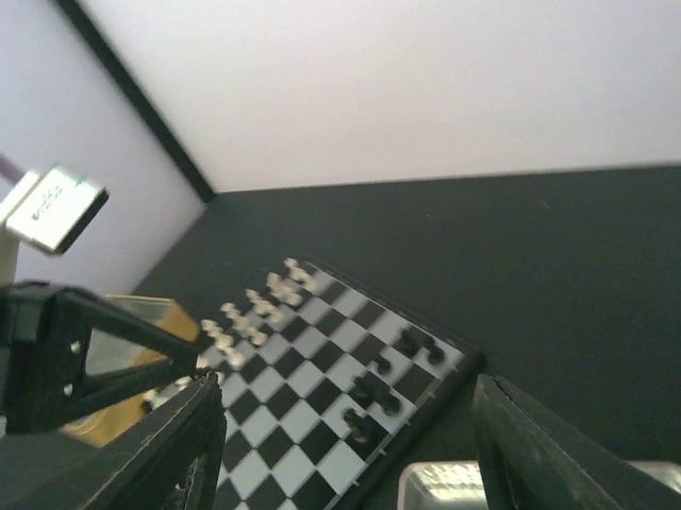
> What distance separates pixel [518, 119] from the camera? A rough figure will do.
That's 52 cm.
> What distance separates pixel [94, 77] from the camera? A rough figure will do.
That's 74 cm.
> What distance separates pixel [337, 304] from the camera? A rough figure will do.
That's 48 cm.
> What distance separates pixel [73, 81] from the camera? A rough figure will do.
That's 71 cm.
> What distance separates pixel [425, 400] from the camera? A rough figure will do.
That's 36 cm.
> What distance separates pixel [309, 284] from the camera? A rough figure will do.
That's 52 cm.
